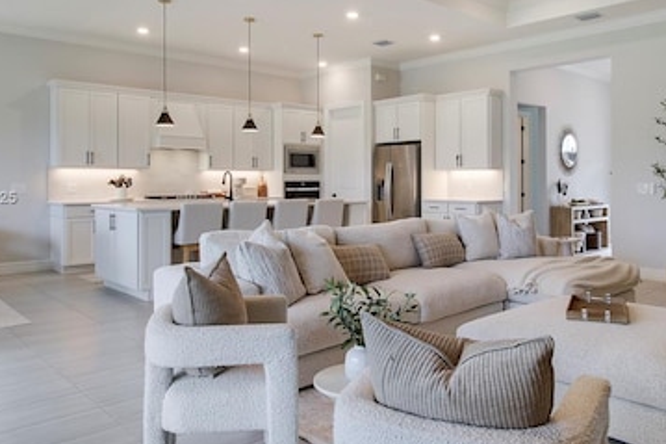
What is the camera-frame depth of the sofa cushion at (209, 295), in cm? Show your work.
Edge pixels: (171, 303), (245, 303)
Actual size across the line of sight ≈ 27.7 cm
Size in the image = 245 - 171 = 74 px
Focal length ≈ 570 px
Distance = focal length × actual size / size in the image = 570 × 27.7 / 74 = 213.4 cm
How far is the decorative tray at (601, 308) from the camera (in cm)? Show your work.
Edge pixels: (566, 307), (630, 312)
Actual size across the line of sight ≈ 34.0 cm
Size in the image = √((630 - 566)² + (312 - 307)²) = 64 px
Distance = focal length × actual size / size in the image = 570 × 34.0 / 64 = 302.8 cm
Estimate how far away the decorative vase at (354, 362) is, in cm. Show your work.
Edge pixels: (356, 344), (351, 380)
Actual size across the line of sight ≈ 15.5 cm
Size in the image = √((356 - 351)² + (380 - 344)²) = 36 px
Distance = focal length × actual size / size in the image = 570 × 15.5 / 36 = 245.4 cm
